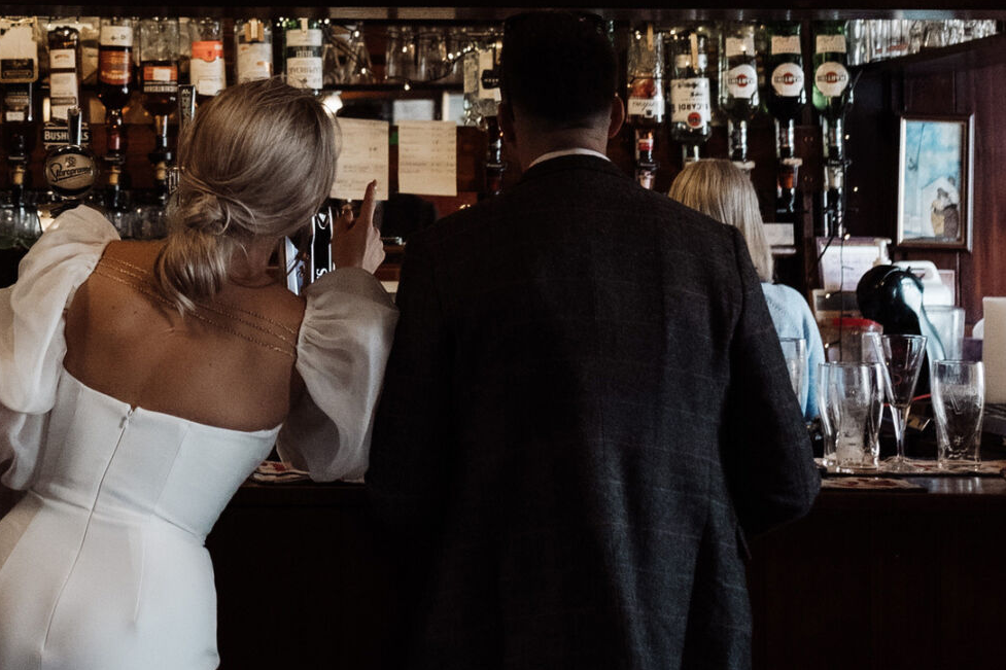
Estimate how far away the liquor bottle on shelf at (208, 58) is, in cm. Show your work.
Edges: (206, 15), (206, 98)
Physical span ≈ 23.6 cm
Span in pixels = 98 − 15 = 83 px
Focal length ≈ 2060 px
Distance = focal length × physical span ÷ span in pixels = 2060 × 23.6 ÷ 83 = 585.7 cm
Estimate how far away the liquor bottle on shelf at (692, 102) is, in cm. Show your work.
Edges: (686, 26), (692, 159)
Physical span ≈ 38.2 cm
Span in pixels = √((692 − 686)² + (159 − 26)²) = 133 px
Distance = focal length × physical span ÷ span in pixels = 2060 × 38.2 ÷ 133 = 591.7 cm
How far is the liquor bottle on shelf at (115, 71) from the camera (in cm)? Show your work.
Edges: (115, 19), (115, 111)
Physical span ≈ 26.0 cm
Span in pixels = 111 − 19 = 92 px
Distance = focal length × physical span ÷ span in pixels = 2060 × 26.0 ÷ 92 = 582.2 cm
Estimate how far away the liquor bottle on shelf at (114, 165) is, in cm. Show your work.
Edges: (111, 110), (118, 239)
Physical span ≈ 37.1 cm
Span in pixels = √((118 − 111)² + (239 − 110)²) = 129 px
Distance = focal length × physical span ÷ span in pixels = 2060 × 37.1 ÷ 129 = 592.4 cm
